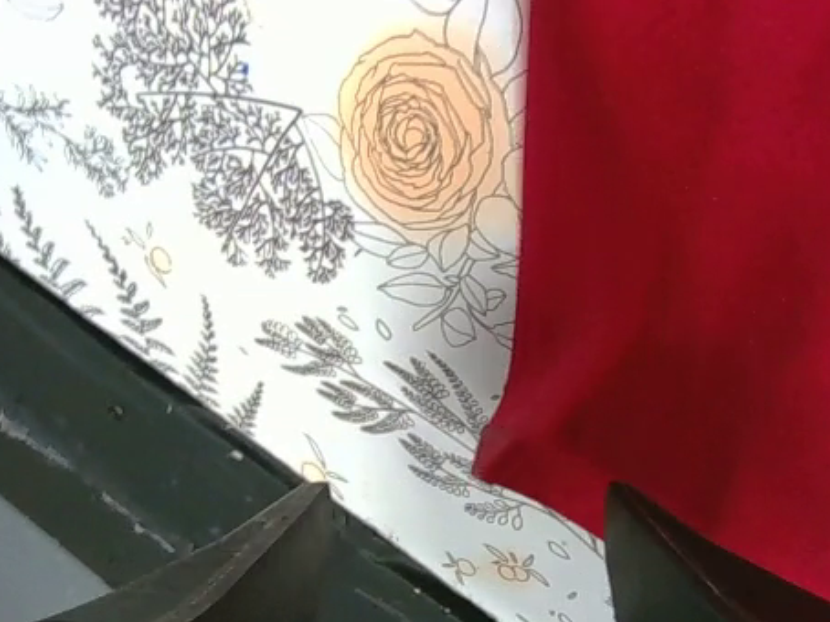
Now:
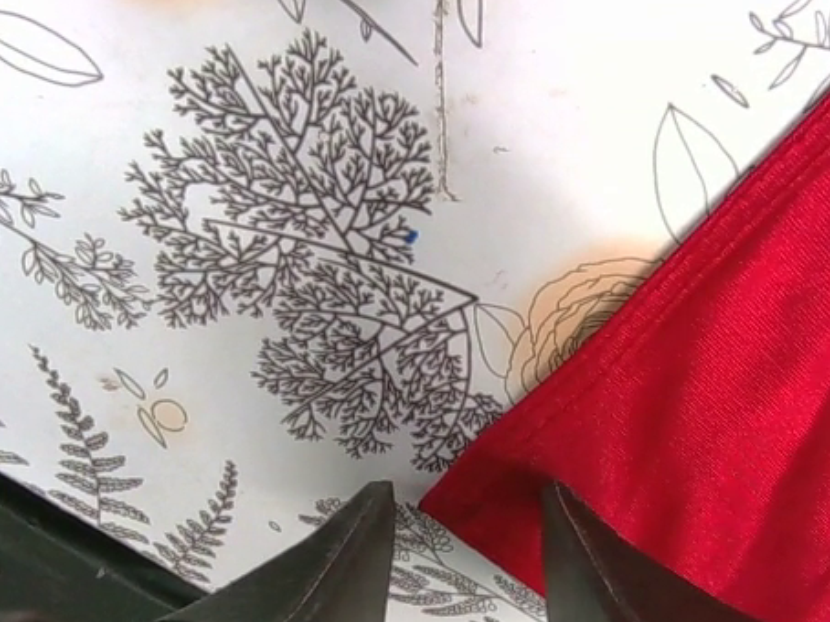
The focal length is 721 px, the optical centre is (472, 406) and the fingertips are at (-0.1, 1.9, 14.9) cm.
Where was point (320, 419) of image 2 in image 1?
[241, 246]
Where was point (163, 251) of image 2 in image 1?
[123, 126]
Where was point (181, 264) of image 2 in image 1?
[134, 133]
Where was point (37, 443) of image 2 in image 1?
[105, 296]
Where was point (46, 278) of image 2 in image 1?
[78, 165]
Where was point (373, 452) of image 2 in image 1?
[281, 271]
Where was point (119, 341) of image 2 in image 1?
[121, 204]
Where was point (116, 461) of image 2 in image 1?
[145, 305]
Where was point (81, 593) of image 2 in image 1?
[164, 426]
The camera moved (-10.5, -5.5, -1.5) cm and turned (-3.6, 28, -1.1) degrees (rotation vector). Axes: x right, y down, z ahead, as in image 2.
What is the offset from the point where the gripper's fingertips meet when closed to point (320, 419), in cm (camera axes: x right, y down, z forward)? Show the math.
Same point in image 1: (241, 246)
Lens distortion: small
With the camera's turn undone = (241, 246) rotated by (3.6, -28, 1.1) degrees = (-275, 117)
Parallax in x = -275 - 320 = -595 px
Pixels from centre = -275 - 472 = -747 px
Depth = (focal length · move right - pixels from centre · move ahead) / parallax = (721 · (-10.5) - (-747) · (-1.5)) / (-595) = (-7570.5 - 1120.5) / (-595) = -8691 / (-595) = 14.6 cm
Right of the camera = (x - centre x) · depth / focal length = (320 - 472) · 14.6 / 721 = -3.1 cm
Down from the camera = (y - centre y) · depth / focal length = (419 - 406) · 14.6 / 721 = 0.3 cm
From the fingertips = (right, down, depth) - fingertips = (-3.1, 0.3, 14.6) - (-0.1, 1.9, 14.9) = (-3.0, -1.6, -0.3) cm
Between the fingers? maybe
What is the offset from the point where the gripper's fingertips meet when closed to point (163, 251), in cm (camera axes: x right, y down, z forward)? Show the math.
Same point in image 1: (123, 126)
Lens distortion: small
With the camera's turn undone = (123, 126) rotated by (3.6, -28, 1.1) degrees = (-535, -112)
Parallax in x = -535 - 163 = -698 px
Pixels from centre = -535 - 472 = -1007 px
Depth = (focal length · move right - pixels from centre · move ahead) / parallax = (721 · (-10.5) - (-1007) · (-1.5)) / (-698) = (-7570.5 - 1510.5) / (-698) = -9081 / (-698) = 13.0 cm
Right of the camera = (x - centre x) · depth / focal length = (163 - 472) · 13.0 / 721 = -5.6 cm
Down from the camera = (y - centre y) · depth / focal length = (251 - 406) · 13.0 / 721 = -2.8 cm
From the fingertips = (right, down, depth) - fingertips = (-5.6, -2.8, 13.0) - (-0.1, 1.9, 14.9) = (-5.5, -4.7, -1.9) cm
Between the fingers? no
